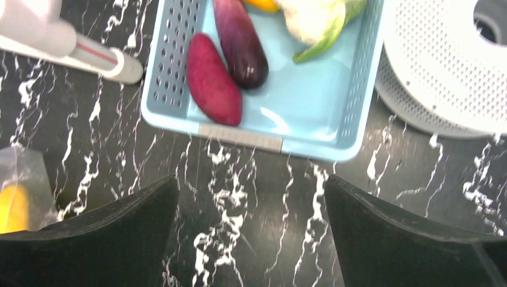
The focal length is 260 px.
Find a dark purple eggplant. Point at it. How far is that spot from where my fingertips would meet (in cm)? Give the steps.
Where the fingertips would meet: pixel (250, 179), depth ≈ 14.9 cm
Dark purple eggplant: pixel (240, 43), depth ≈ 27.4 cm
Ahead = object depth - fingertip depth = 27.4 - 14.9 = 12.5 cm
Right of the fingertips ≈ -1.3 cm
Down from the fingertips ≈ -12.8 cm
Total distance = √(ahead² + right² + down²) = √(12.5² + (-1.3)² + (-12.8)²) = 17.9 cm
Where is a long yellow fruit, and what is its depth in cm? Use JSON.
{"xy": [13, 194], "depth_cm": 37.3}
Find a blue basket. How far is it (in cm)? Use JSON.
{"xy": [305, 113], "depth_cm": 30.5}
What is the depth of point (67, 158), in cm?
36.9
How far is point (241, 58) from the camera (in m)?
0.274
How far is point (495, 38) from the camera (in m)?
0.254
